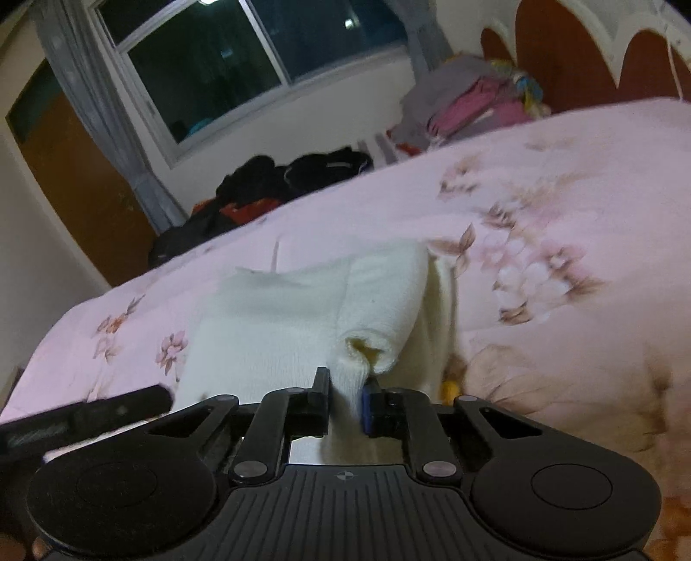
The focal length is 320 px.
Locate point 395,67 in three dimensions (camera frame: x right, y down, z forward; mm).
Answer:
(280, -1288, 1445)

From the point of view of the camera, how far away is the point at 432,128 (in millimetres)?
1111

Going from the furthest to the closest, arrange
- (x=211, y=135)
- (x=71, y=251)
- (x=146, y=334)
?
1. (x=71, y=251)
2. (x=211, y=135)
3. (x=146, y=334)

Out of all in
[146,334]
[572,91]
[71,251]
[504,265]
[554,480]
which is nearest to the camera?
[554,480]

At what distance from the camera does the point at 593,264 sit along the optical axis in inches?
7.64

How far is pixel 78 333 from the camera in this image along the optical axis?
1.715 feet

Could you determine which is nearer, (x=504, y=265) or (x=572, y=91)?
(x=504, y=265)

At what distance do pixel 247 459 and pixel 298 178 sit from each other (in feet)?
3.98

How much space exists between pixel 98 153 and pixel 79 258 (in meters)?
1.02

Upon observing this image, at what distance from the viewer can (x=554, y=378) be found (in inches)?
6.18

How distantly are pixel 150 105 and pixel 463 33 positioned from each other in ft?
6.28

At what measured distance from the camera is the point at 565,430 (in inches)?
5.28

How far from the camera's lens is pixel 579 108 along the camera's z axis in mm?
792

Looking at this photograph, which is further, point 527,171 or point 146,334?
point 146,334

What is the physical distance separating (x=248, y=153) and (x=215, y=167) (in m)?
0.23

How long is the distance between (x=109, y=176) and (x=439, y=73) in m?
2.15

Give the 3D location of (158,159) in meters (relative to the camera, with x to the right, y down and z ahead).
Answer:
(-1.206, -0.895, 1.685)

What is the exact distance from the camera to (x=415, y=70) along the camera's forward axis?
1436mm

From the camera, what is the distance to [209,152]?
170.3 cm

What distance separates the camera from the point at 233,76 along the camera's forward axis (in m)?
1.48

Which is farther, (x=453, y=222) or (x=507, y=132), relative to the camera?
(x=507, y=132)

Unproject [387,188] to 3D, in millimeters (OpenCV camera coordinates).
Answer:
(54, -142, 400)

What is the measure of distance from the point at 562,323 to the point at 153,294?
0.55 m
